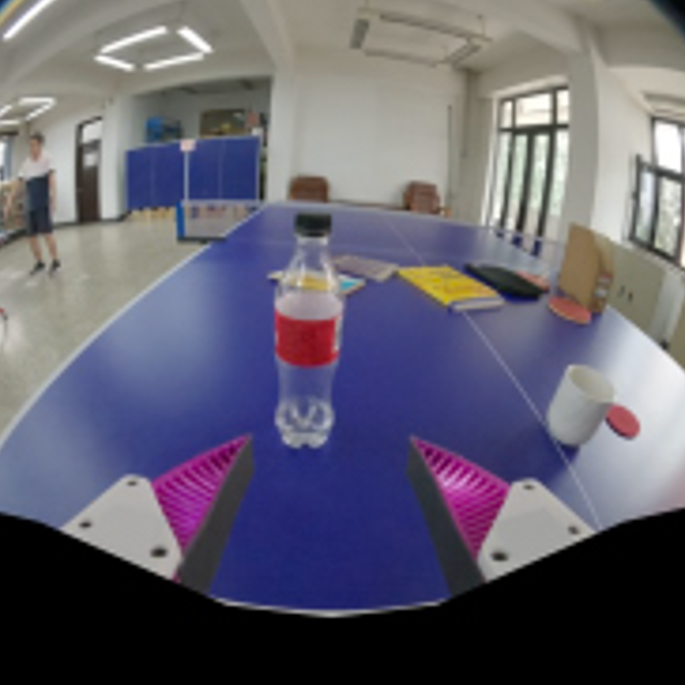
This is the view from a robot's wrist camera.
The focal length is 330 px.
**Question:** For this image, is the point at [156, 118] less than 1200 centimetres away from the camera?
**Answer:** Yep

